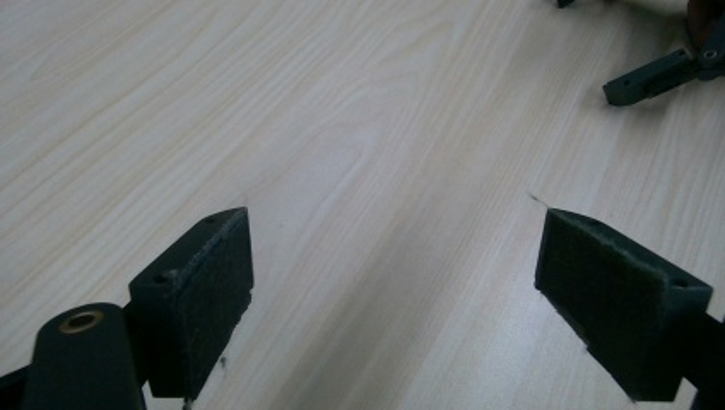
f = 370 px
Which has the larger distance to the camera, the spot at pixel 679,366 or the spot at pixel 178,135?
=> The spot at pixel 178,135 is the more distant one.
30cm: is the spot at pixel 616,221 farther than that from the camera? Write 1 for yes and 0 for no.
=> 0
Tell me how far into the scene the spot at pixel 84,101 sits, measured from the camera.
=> Depth: 21.4cm.
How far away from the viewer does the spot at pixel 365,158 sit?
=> I'd say 20.8cm.
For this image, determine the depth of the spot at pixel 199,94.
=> I'd say 22.1cm.
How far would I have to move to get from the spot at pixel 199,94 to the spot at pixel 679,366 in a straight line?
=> Around 23.8cm.
